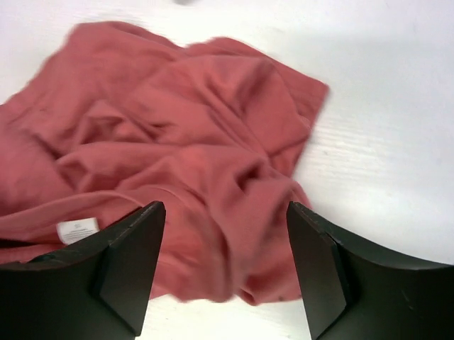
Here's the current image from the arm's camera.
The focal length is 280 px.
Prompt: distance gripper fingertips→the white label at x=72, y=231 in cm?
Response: around 12.1 cm

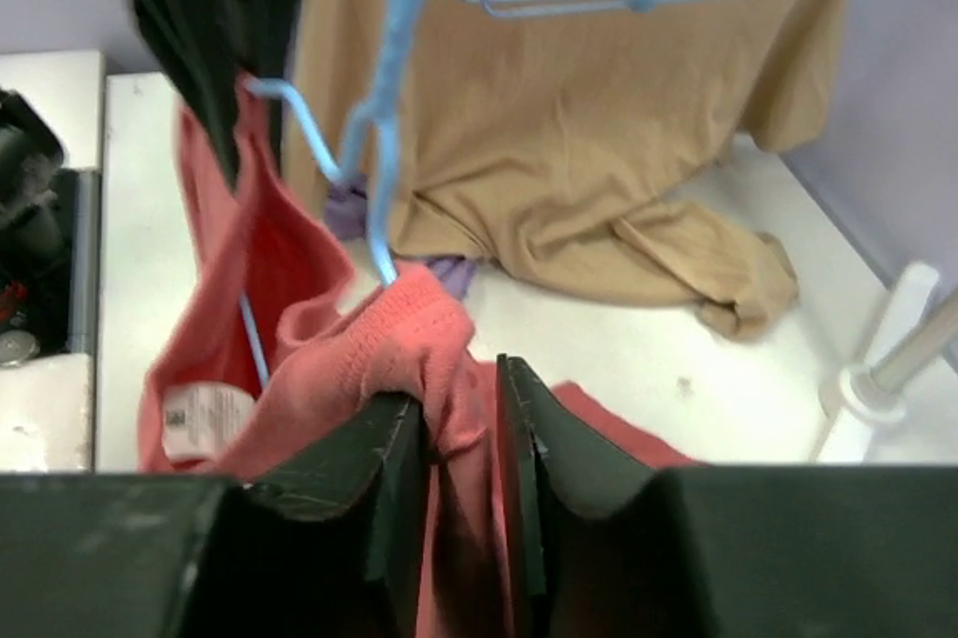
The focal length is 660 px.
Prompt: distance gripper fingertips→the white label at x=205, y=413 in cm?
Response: around 10.0 cm

